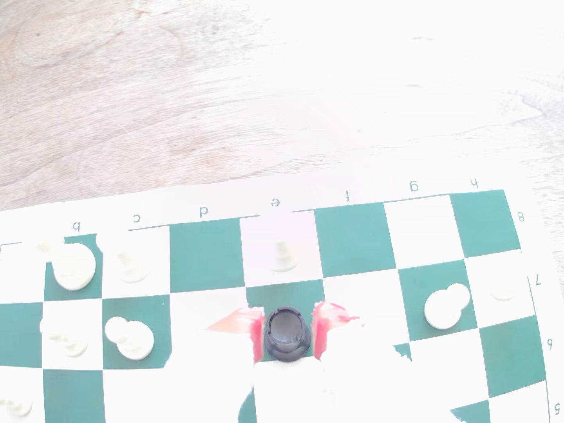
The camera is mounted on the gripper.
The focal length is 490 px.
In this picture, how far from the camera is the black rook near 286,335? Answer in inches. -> Around 7.6 in.
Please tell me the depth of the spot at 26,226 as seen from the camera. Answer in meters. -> Around 0.252 m.
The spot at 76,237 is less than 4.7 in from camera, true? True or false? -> False.
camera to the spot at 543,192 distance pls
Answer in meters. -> Around 0.251 m.
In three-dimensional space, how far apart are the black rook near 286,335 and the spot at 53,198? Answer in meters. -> Around 0.164 m.
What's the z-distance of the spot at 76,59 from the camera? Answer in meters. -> Around 0.314 m.
